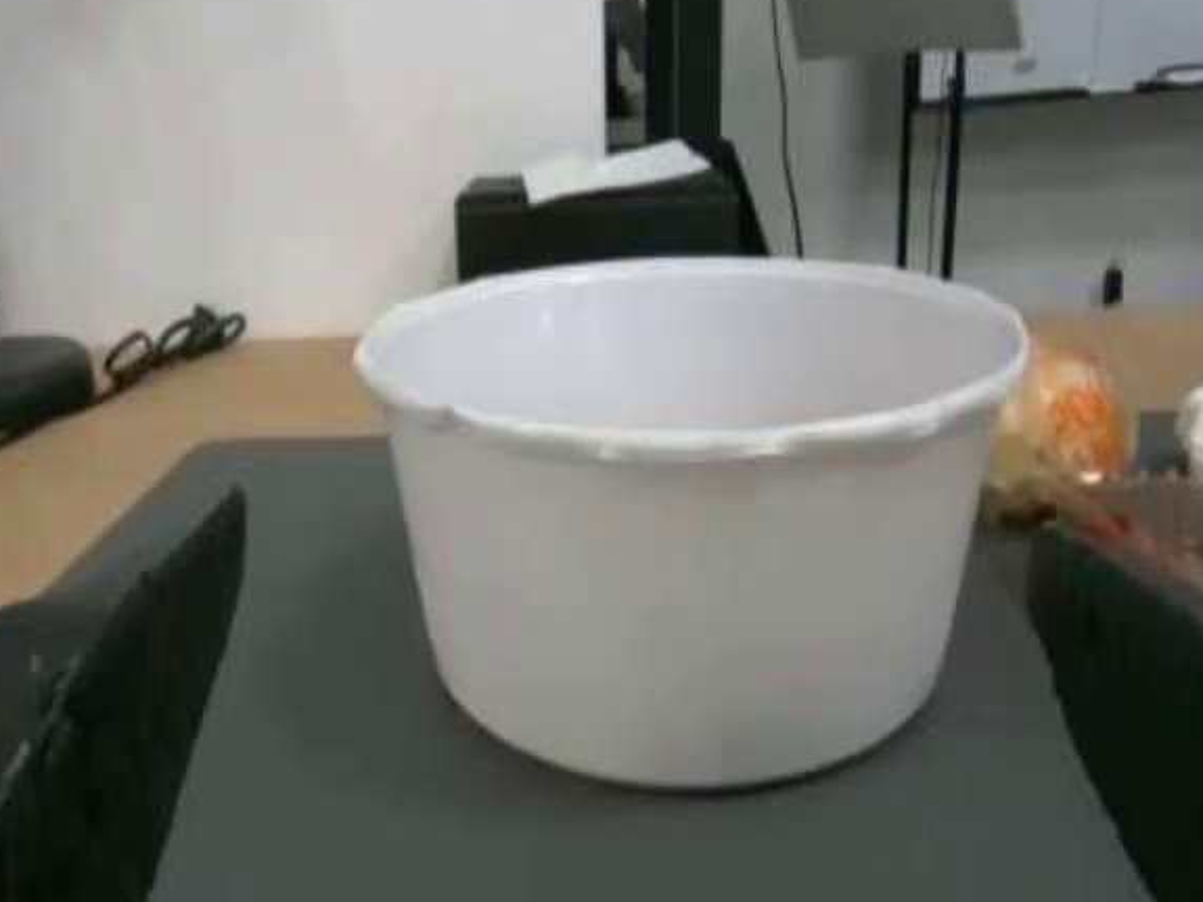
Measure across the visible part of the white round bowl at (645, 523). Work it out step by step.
Physical span ≈ 17.3 cm
Endpoints: (406, 523), (971, 523)
Span in pixels = 971 − 406 = 565 px
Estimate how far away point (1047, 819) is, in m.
0.294
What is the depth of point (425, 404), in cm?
28.5
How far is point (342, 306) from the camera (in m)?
0.844
